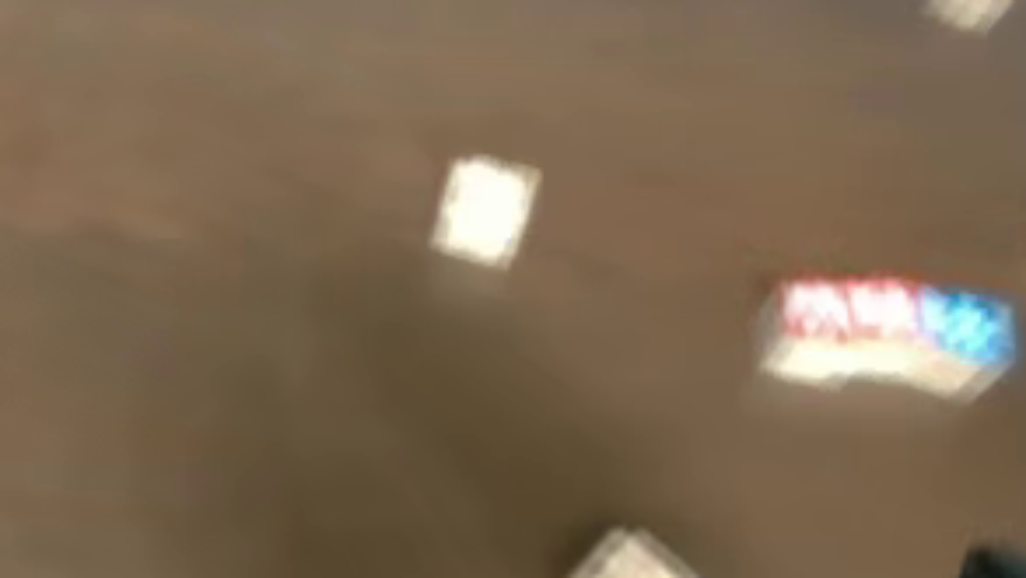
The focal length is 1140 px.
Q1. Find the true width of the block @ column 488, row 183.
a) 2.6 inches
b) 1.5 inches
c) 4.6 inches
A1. b)

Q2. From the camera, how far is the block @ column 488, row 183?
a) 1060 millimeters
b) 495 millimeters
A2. b)

